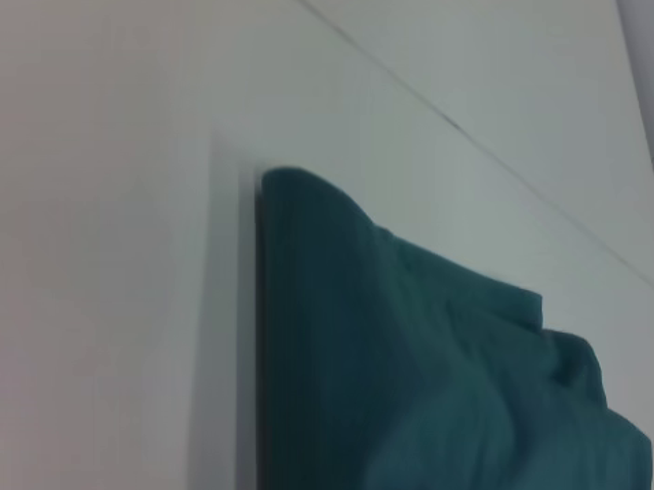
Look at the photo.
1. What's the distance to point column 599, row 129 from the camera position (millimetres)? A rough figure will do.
787 millimetres or so.
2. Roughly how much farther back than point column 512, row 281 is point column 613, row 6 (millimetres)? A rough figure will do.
497 millimetres more distance.
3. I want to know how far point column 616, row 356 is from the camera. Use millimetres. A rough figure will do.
Close to 626 millimetres.
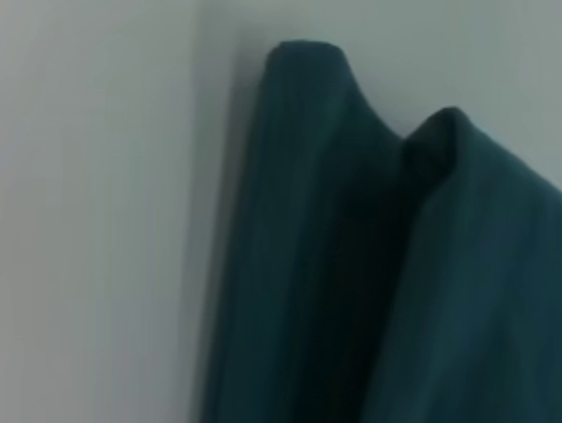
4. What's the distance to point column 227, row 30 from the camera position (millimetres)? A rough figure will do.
236 millimetres or so.
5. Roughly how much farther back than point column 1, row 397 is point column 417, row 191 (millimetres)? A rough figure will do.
70 millimetres more distance.
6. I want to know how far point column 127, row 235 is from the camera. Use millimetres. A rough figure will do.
Close to 207 millimetres.
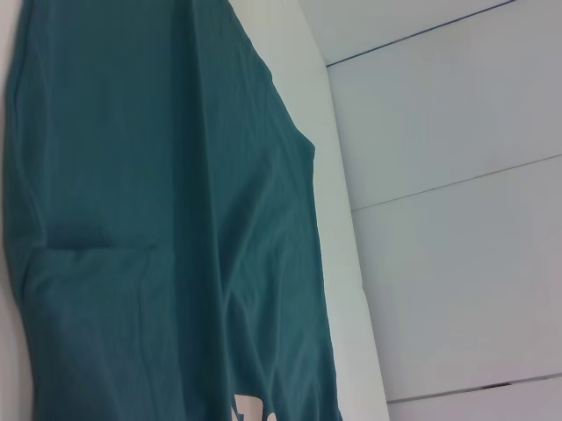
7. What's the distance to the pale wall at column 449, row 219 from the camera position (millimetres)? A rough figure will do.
1023 millimetres or so.
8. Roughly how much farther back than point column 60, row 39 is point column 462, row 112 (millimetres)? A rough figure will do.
819 millimetres more distance.
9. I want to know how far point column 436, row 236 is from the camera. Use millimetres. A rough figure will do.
Close to 1019 millimetres.
